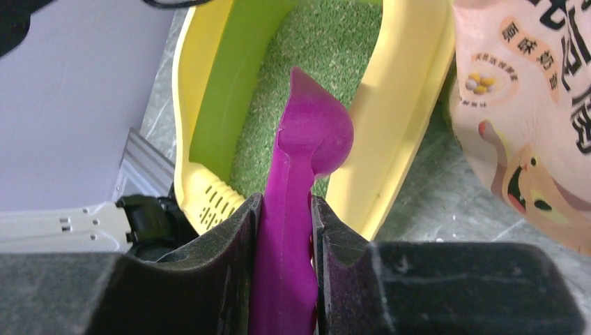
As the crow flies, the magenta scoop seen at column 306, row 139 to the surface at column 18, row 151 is 60.8 centimetres.
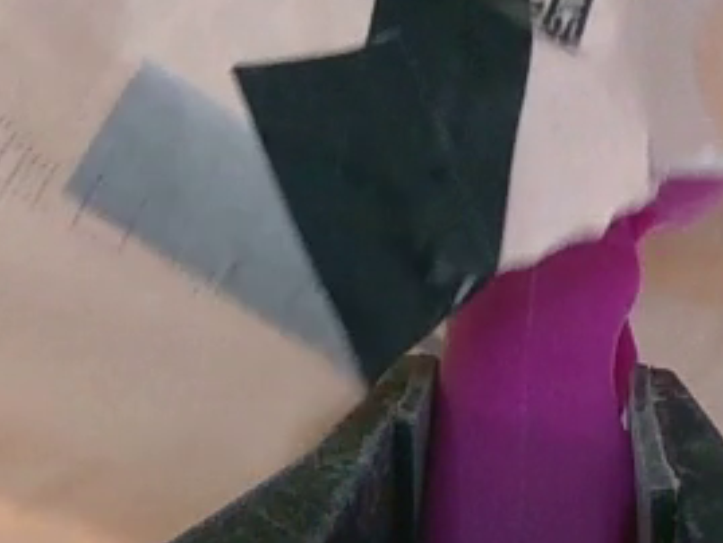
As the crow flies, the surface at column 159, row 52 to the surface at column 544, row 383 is 6.2 centimetres.
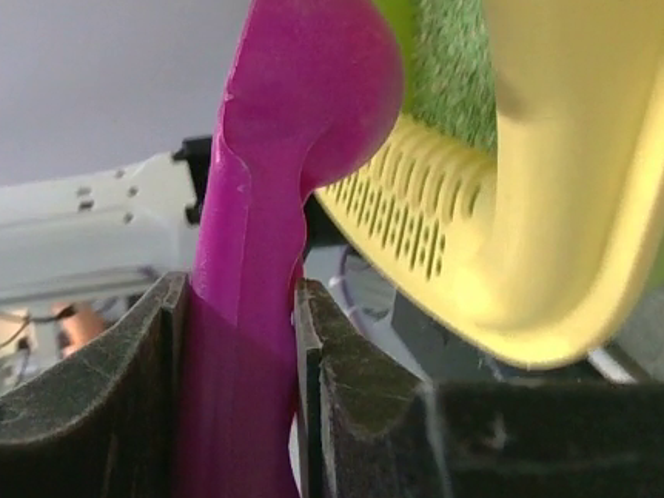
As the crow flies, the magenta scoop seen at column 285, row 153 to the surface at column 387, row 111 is 3.4 centimetres.
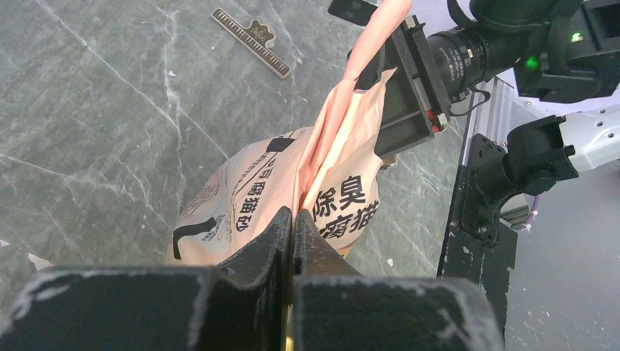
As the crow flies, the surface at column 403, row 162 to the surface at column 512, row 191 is 16.5 centimetres.
